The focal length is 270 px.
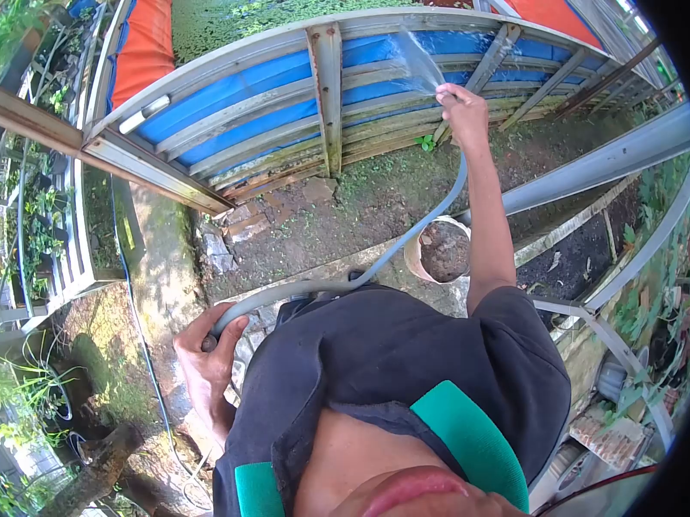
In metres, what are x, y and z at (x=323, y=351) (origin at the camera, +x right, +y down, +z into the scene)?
(-0.019, 0.088, 0.238)

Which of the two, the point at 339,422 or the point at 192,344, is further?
the point at 192,344

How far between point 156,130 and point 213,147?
0.25 meters

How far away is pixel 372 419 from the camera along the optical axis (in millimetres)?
161

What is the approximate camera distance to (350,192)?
4.573 feet

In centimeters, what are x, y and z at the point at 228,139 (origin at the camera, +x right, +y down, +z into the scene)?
(-38.7, -40.7, 77.3)

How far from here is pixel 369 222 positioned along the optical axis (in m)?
1.40

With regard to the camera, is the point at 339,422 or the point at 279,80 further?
the point at 279,80

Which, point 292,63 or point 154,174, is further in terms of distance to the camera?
point 154,174

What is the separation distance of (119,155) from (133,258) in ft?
3.42

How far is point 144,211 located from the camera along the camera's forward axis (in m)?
1.26

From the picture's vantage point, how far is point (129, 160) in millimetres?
552

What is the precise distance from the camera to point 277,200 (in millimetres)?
1353

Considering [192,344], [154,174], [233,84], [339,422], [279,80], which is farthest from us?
[154,174]

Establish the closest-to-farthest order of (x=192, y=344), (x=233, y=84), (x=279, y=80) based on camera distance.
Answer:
(x=192, y=344)
(x=233, y=84)
(x=279, y=80)

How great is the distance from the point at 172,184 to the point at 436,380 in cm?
103.1

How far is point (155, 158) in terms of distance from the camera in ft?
2.05

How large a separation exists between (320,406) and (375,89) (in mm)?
926

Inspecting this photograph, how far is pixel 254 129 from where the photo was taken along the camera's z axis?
2.555ft

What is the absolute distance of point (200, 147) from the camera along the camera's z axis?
74.8cm

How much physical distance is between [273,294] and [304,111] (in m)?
0.71

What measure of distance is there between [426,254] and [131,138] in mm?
1175

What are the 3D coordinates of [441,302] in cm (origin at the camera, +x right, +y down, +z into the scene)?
(52.3, 23.7, 134.4)
